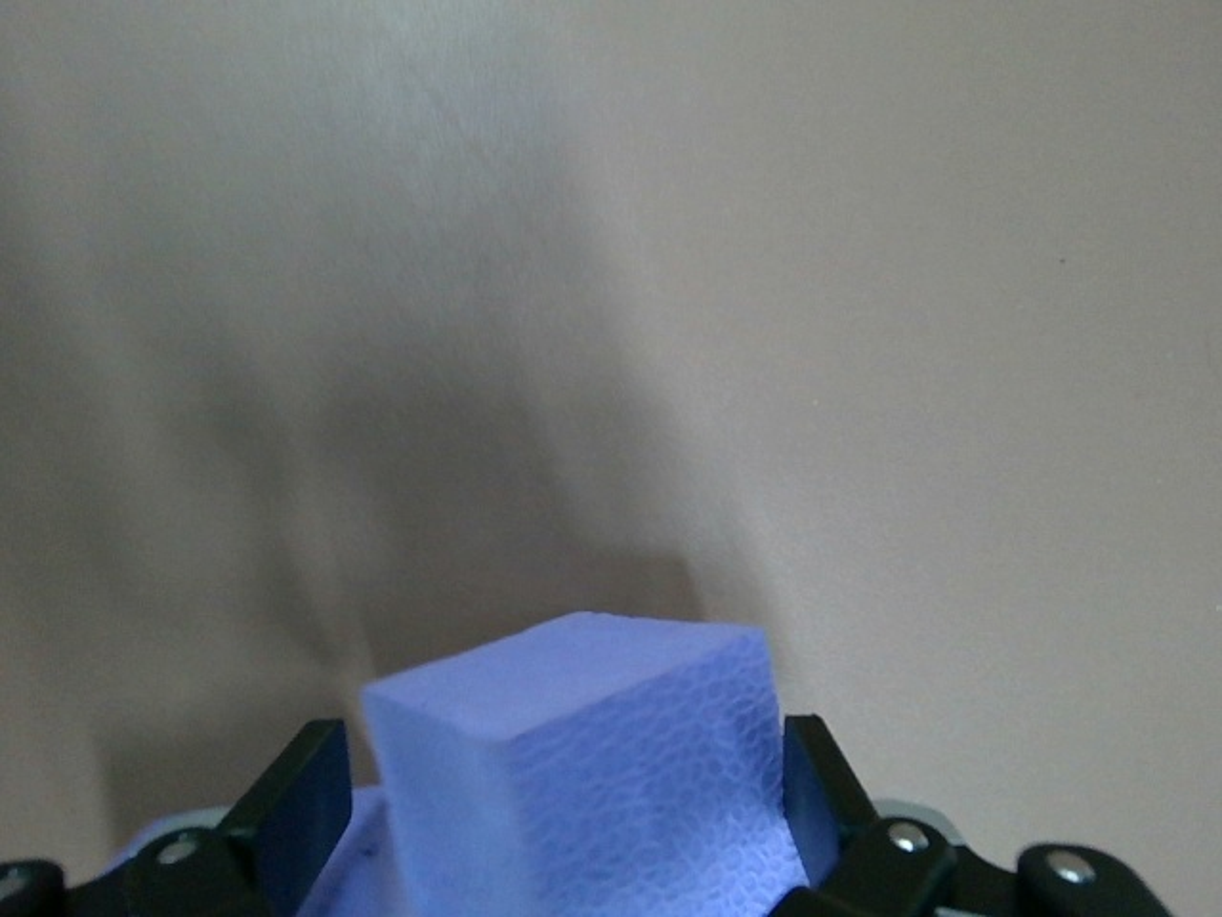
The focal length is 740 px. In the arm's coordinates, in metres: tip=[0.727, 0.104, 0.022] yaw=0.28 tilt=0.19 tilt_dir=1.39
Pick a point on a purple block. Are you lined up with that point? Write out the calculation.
Purple block: pixel (594, 765)
Spot straight below the gripper: (567, 730)
Error right in the image ≈ 0.003 m
Error up in the image ≈ 0.007 m, after correcting for the viewing angle (in raw pixels, the point is below the landing spot)
Image right, in the arm's axes = (cos(yaw), sin(yaw)) = (cos(0.28), sin(0.28)) = (0.961, 0.276)
Image up, in the arm's axes = (-sin(yaw), cos(yaw)) = (-0.276, 0.961)
Move = error right · image right + error up · image up = 0.003 · (0.961, 0.276) + 0.007 · (-0.276, 0.961) = (0.001, 0.008) m
Goal = tip + move = (0.727, 0.104) + (0.001, 0.008) = (0.728, 0.112) m
Length of the move = √(0.001² + 0.008²) = 0.008 m
Lined up (within 0.02 m)? 0.008 < 0.02, so yes
